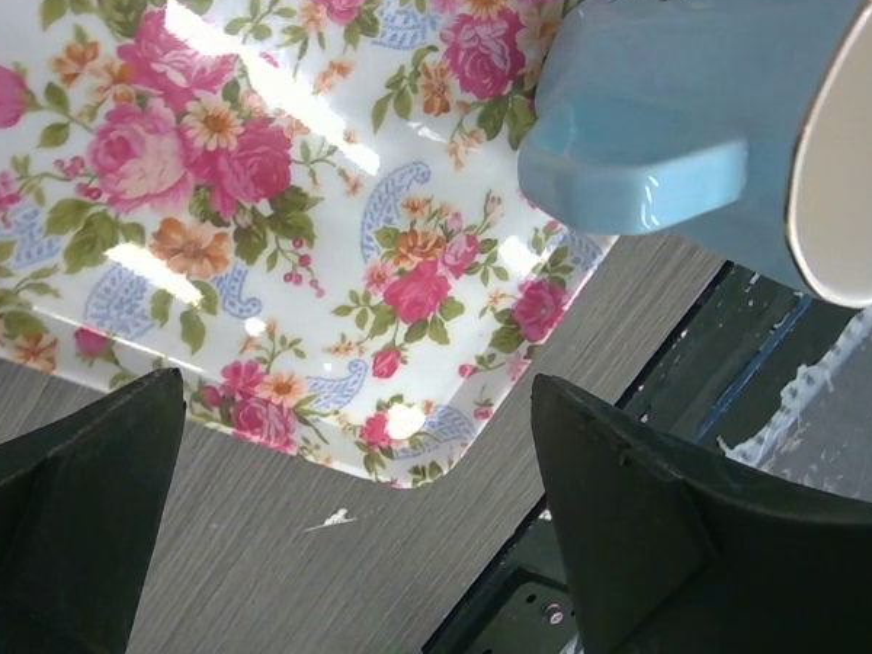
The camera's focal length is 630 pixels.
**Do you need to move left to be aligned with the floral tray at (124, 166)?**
yes

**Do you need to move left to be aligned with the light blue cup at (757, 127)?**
no

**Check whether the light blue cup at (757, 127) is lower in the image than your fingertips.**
no

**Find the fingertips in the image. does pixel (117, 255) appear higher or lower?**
higher

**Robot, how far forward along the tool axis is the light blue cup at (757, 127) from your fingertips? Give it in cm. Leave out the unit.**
3.0

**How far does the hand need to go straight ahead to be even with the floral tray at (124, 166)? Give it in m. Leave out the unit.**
0.068

